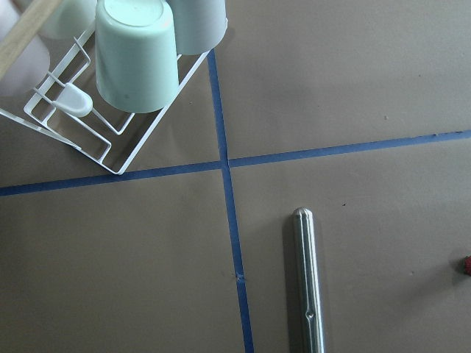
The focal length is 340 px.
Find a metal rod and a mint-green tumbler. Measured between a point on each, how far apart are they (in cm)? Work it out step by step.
Metal rod: pixel (313, 327), depth ≈ 37.8 cm
Mint-green tumbler: pixel (135, 32), depth ≈ 25.2 cm
Gap across the image ≈ 31.6 cm
Depth gap = 37.8 − 25.2 = 12.6 cm
Straight-line distance = √(gap across the image² + depth gap²) = √(31.6² + 12.6²) = 34.0 cm
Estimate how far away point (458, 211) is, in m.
0.419
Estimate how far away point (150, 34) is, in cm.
25.7
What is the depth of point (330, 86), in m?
0.423
